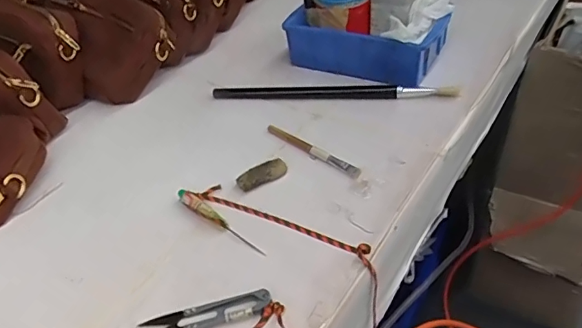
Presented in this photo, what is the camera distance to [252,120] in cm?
60.2

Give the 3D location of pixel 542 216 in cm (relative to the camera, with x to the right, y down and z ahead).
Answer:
(49.6, 10.3, 96.7)

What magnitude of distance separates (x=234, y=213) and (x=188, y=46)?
0.342 metres

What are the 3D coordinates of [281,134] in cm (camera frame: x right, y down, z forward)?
(-1.1, -3.3, 56.3)

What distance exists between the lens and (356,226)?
451 millimetres

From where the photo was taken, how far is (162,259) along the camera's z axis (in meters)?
0.443

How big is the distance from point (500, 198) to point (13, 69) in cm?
87.0

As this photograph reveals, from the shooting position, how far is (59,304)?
419mm

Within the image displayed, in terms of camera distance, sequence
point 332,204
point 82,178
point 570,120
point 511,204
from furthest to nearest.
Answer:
point 511,204
point 570,120
point 82,178
point 332,204

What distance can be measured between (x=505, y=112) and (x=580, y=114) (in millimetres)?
118

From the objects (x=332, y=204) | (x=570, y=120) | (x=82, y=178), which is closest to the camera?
(x=332, y=204)

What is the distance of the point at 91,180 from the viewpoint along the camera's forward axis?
54.4cm

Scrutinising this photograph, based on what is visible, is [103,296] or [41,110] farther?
[41,110]

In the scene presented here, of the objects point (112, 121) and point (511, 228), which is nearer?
point (112, 121)

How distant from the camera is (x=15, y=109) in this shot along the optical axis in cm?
54.7

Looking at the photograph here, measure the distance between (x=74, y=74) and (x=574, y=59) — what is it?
2.332 feet

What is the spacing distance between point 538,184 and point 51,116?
85.6 centimetres

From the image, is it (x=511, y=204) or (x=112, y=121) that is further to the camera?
(x=511, y=204)

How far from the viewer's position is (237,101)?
62.9cm

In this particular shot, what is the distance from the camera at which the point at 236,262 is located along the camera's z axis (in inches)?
17.08

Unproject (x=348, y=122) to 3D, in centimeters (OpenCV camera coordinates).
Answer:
(6.6, -4.7, 56.6)

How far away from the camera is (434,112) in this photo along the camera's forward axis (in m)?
0.585

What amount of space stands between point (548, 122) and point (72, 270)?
733 millimetres
